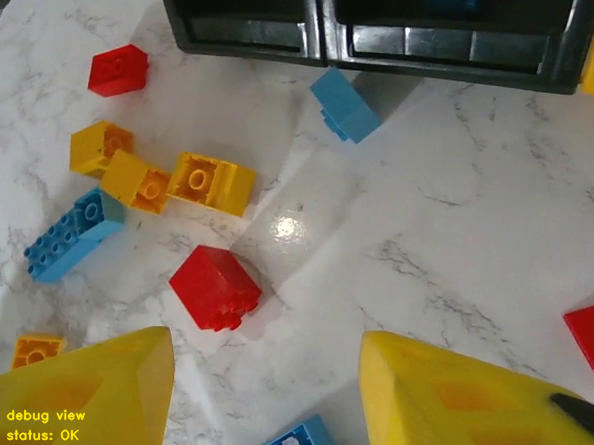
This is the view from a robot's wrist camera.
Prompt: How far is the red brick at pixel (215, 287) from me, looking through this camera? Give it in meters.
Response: 0.246 m.

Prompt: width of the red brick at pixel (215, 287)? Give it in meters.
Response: 0.043 m.

